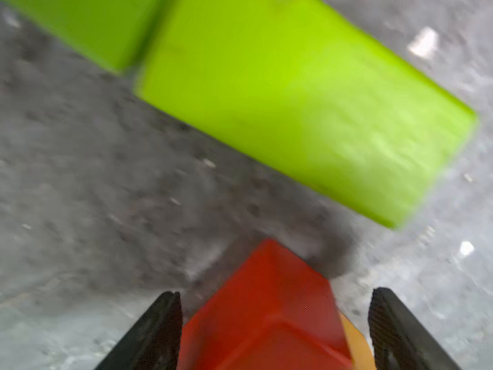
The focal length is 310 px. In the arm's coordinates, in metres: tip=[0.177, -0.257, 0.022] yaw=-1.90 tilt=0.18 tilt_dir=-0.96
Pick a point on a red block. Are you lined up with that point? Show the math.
Red block: pixel (263, 348)
Spot straight below the gripper: (276, 313)
Offset right in the picture: about -0.005 m
Offset up in the picture: about 0.008 m (as if seen from straight overhead; perspective puts the point's pixel below the landing spot)
Picture right, in the arm's axes = (cos(yaw), sin(yaw)) = (cos(-1.90), sin(-1.90)) = (-0.323, -0.946)
Picture up, in the arm's axes = (-sin(yaw), cos(yaw)) = (0.946, -0.323)
Move = offset right * picture right + offset up * picture up = -0.005 * (-0.323, -0.946) + 0.008 * (0.946, -0.323) = (0.009, 0.002) m
Goal = tip + move = (0.177, -0.257) + (0.009, 0.002) = (0.186, -0.255) m
Length of the move = sqrt(0.009^2 + 0.002^2) = 0.009 m
Lined up (within 0.02 m)? 0.009 < 0.02, so yes
